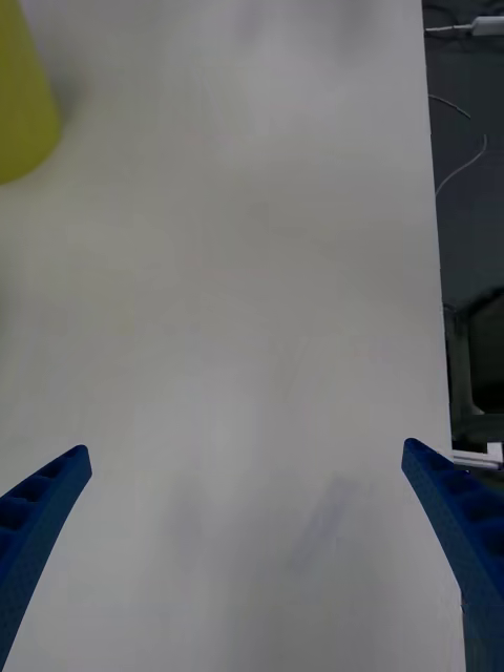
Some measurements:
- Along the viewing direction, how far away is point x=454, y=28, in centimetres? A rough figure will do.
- 180 centimeters
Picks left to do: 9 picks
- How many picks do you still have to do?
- 9 picks.
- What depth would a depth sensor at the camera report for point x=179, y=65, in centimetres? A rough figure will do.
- 51 centimeters
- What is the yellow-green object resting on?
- The white tabletop.
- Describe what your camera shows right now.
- A mostly bare white tabletop with a yellow-green object at the upper left, blue gripper fingers at the bottom corners, and a dark area with cables beyond the table's right edge.
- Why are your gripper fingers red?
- They aren't red; they're blue.
